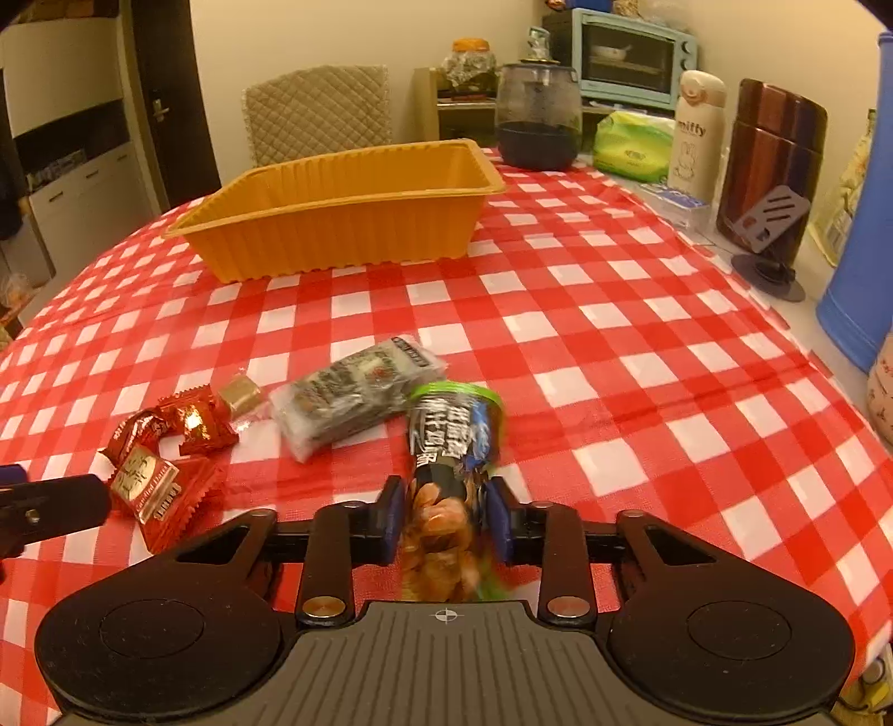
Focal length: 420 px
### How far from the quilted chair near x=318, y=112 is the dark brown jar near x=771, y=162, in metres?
approximately 1.123 m

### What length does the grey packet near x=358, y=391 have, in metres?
approximately 0.084 m

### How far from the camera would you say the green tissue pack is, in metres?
approximately 0.497 m

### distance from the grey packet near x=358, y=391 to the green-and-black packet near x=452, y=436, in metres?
approximately 0.061 m

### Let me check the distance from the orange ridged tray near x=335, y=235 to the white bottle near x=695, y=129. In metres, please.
approximately 0.436 m

